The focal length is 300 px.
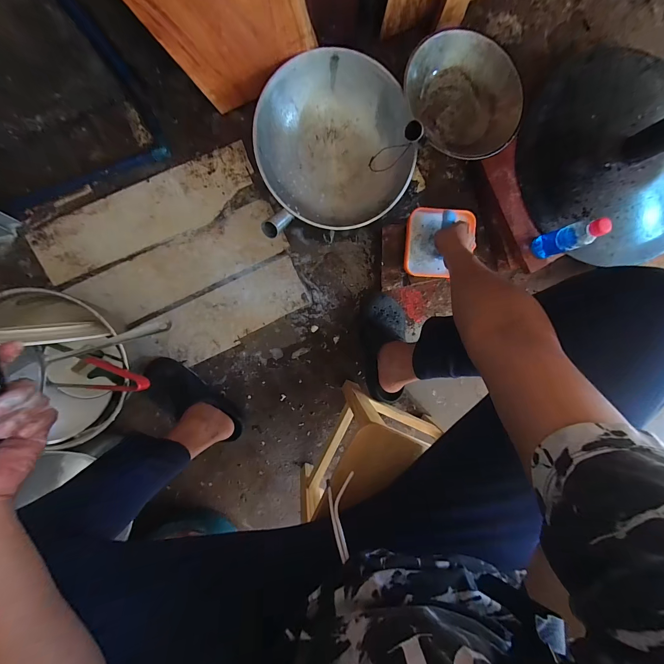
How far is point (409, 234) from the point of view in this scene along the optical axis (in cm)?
68.4

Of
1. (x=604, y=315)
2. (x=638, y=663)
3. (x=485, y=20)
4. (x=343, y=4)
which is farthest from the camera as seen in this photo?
(x=485, y=20)

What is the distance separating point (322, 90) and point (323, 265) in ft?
1.220

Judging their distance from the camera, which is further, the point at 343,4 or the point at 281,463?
the point at 281,463

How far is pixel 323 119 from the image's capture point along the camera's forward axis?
2.272 feet

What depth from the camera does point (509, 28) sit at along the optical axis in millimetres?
700

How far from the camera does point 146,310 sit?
2.338ft

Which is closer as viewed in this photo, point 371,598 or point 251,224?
point 371,598

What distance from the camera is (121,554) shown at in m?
0.371

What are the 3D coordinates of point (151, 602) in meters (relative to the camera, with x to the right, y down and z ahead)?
(-0.226, 0.340, 0.380)

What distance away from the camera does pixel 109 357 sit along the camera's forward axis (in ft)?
2.230

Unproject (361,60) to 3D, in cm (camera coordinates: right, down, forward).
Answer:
(6.2, -56.4, 62.8)

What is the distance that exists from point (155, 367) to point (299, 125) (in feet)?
2.133

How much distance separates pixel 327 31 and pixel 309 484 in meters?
0.972

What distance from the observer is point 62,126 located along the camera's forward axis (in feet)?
2.181

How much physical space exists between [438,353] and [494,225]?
1.233ft

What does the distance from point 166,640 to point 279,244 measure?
70.4 centimetres

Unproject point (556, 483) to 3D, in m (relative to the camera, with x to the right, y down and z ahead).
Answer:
(0.151, 0.102, 0.204)

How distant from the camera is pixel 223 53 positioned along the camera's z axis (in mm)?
549

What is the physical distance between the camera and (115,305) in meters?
0.703

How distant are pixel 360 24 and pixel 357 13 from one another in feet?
0.067

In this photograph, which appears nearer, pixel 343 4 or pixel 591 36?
pixel 343 4

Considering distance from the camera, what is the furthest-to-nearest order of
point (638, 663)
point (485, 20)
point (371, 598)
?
point (485, 20), point (371, 598), point (638, 663)
